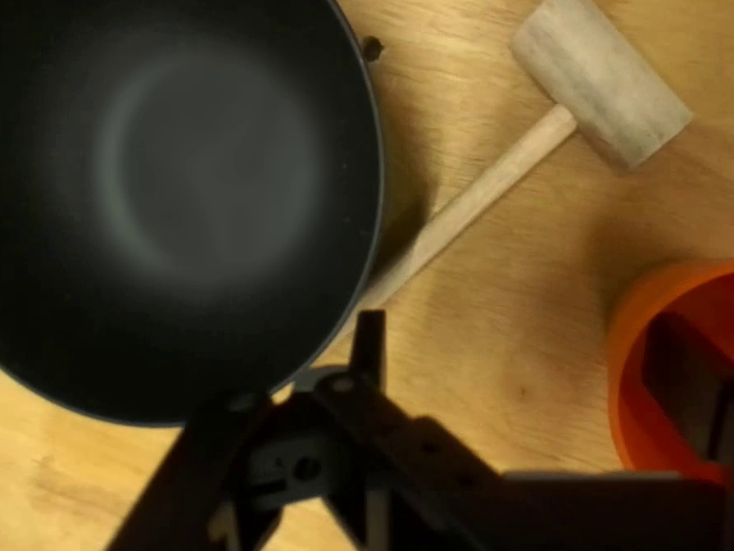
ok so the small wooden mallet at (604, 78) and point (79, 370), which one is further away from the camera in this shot I think point (79, 370).
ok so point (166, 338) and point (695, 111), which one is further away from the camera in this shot I think point (166, 338).
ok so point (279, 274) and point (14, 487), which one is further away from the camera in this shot I think point (14, 487).
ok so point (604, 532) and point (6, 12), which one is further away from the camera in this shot I think point (6, 12).
